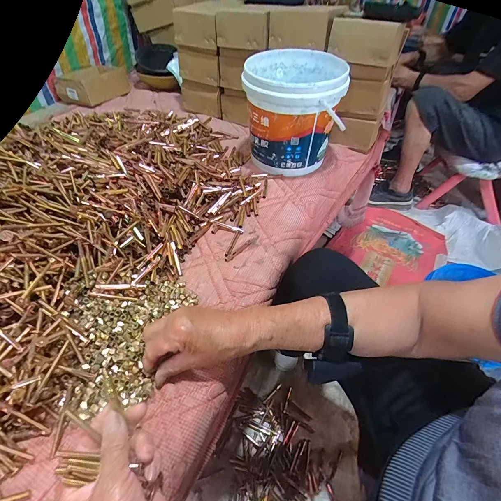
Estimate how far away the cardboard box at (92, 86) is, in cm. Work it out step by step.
Endpoints: (58, 96), (129, 76)
True span ≈ 23.9 cm
Span in pixels = sqrt((129 - 58)^2 + (96 - 76)^2) = 74 px
Focal length ≈ 280 px
Depth = focal length * true span / span in pixels = 280 * 23.9 / 74 = 90.4 cm
